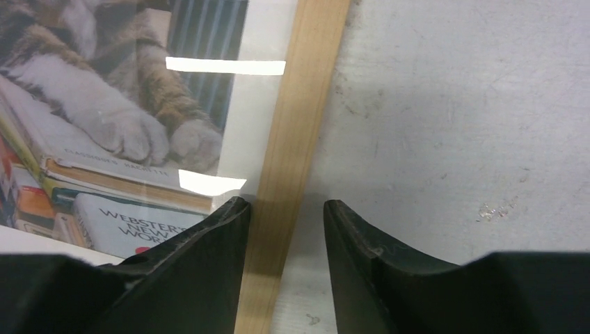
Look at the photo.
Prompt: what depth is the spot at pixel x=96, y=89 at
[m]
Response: 0.157

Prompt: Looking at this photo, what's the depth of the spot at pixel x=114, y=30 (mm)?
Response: 150

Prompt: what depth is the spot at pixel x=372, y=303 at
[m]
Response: 0.070

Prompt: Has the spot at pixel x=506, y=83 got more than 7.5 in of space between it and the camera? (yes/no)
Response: no

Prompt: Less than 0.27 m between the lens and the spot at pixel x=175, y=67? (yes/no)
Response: yes

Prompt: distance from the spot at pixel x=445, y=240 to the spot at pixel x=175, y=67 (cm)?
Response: 16.2

